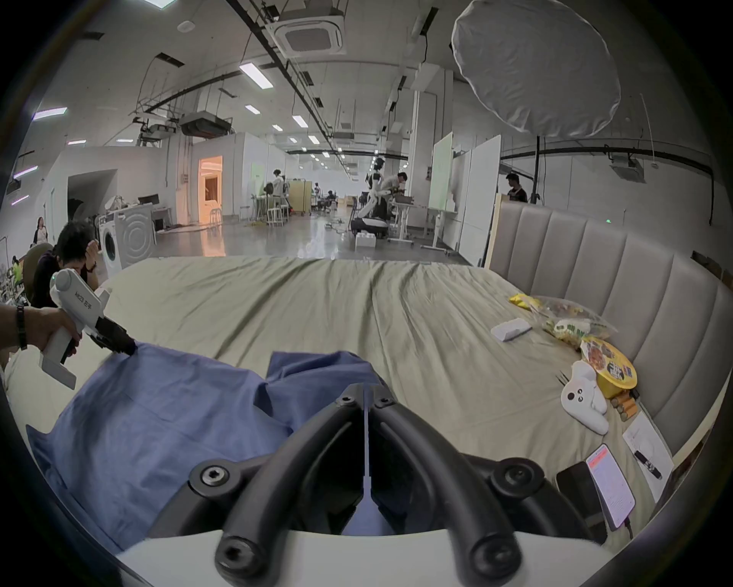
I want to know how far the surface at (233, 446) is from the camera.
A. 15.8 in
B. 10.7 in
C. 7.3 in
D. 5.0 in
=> C. 7.3 in
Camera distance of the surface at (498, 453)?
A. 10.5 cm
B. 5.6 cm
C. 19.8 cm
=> C. 19.8 cm
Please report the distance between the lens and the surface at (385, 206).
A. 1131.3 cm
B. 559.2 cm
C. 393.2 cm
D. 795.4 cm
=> C. 393.2 cm
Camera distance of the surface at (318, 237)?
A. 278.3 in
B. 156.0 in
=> B. 156.0 in
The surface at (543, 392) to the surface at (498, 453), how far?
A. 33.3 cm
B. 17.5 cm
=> B. 17.5 cm
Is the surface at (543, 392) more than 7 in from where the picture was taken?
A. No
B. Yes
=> B. Yes
